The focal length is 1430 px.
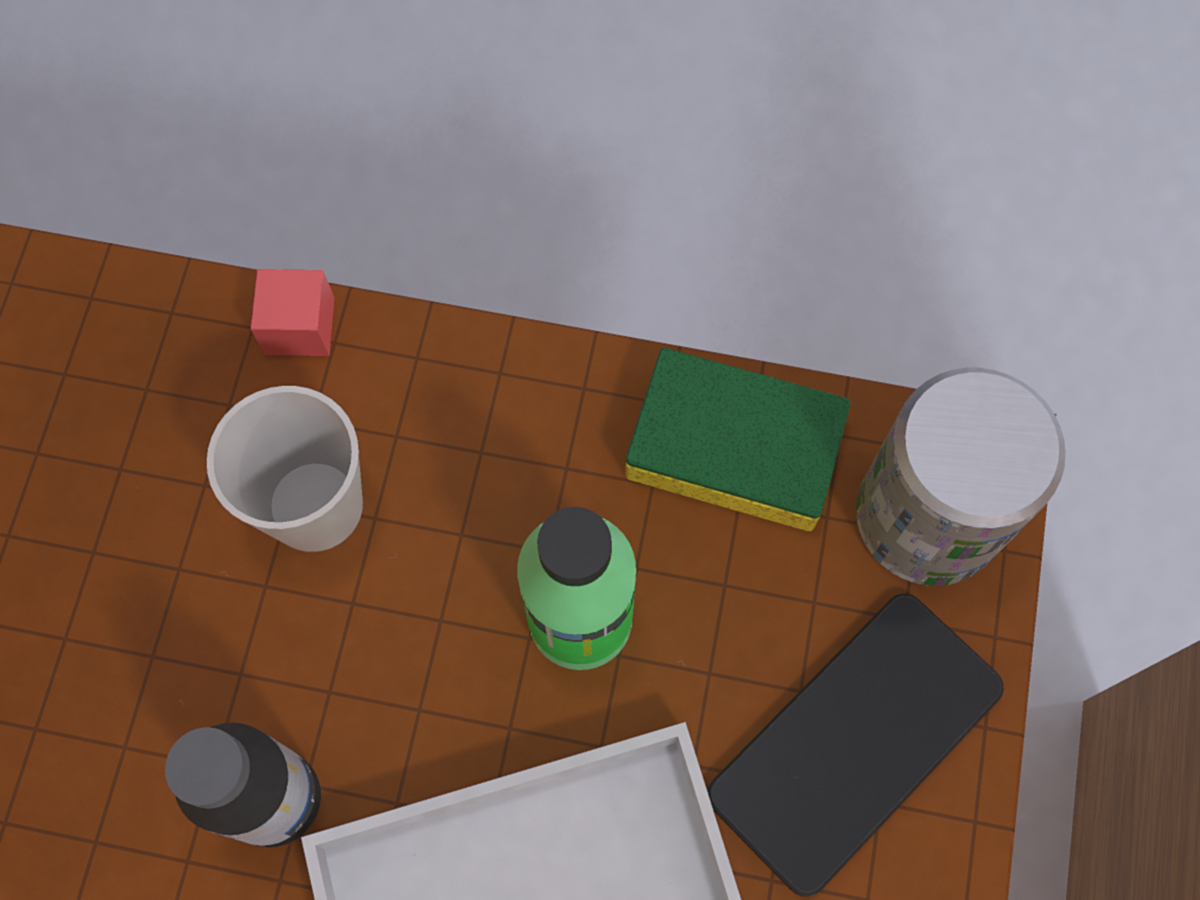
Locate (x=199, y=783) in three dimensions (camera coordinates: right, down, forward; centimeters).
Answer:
(-15.6, 13.0, 55.6)

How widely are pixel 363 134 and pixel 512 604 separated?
39.68 inches

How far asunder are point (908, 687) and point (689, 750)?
0.11 m

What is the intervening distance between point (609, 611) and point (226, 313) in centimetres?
29.2

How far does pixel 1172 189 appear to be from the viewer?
1563mm

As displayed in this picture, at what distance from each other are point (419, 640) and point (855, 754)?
217mm

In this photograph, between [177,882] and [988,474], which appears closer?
[988,474]

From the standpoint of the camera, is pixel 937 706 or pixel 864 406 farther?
pixel 864 406

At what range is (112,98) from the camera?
5.274 ft

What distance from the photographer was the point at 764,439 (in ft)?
2.31

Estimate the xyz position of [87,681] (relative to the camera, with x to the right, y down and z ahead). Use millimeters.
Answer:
(-249, 113, 694)

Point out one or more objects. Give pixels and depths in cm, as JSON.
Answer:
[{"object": "cup", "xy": [289, 467], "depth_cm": 72.1}, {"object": "can", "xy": [959, 475], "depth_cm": 61.1}]

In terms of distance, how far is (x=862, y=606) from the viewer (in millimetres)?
704

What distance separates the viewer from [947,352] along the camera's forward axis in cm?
150.0

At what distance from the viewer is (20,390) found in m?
0.74

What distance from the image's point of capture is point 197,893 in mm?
661

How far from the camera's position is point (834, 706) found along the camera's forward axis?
68.0 cm

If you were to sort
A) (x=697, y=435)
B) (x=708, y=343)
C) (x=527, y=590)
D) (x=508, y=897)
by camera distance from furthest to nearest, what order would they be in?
(x=708, y=343)
(x=697, y=435)
(x=508, y=897)
(x=527, y=590)
